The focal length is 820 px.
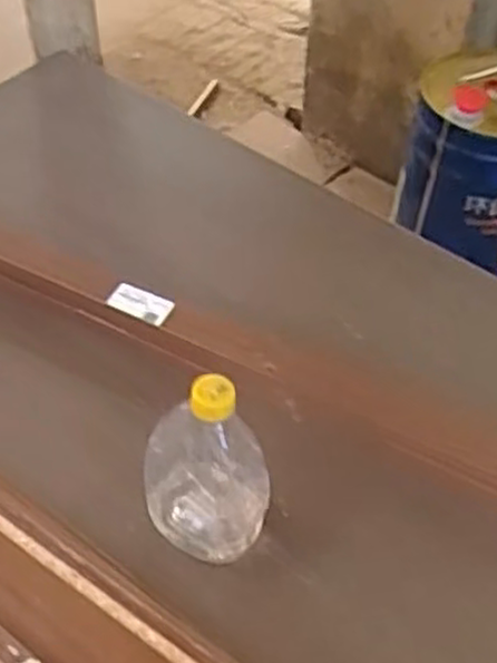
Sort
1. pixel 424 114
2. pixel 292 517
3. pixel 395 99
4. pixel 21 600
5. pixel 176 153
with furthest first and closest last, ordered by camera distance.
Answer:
pixel 395 99 → pixel 424 114 → pixel 176 153 → pixel 292 517 → pixel 21 600

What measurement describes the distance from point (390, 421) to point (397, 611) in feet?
0.566

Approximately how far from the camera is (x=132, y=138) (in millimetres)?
1051

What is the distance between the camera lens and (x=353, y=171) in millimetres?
1918

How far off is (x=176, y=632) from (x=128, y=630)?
3.6 cm

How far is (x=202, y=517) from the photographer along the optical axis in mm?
668

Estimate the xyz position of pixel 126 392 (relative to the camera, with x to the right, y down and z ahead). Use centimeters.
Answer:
(-11.8, 5.9, 77.6)

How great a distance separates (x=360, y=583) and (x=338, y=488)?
0.086 m

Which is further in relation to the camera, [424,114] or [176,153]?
[424,114]

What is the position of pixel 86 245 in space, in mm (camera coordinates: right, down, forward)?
(-188, -97, 946)

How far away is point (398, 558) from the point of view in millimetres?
705

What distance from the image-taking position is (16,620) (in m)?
0.580

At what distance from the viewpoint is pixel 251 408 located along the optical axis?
75.2 centimetres

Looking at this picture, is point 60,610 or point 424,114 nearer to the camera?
point 60,610

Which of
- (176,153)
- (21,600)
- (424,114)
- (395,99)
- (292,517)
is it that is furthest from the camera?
(395,99)

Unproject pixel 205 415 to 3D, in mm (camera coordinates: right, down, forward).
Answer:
(-31, 59, 567)

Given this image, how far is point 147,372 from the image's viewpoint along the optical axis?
2.542ft

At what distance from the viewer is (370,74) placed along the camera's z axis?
198.6 centimetres

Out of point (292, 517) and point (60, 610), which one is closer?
point (60, 610)

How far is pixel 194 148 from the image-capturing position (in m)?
1.041

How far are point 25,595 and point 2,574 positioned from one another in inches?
0.96

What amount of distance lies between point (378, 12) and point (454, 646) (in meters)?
1.428

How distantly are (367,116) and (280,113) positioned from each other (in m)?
0.343
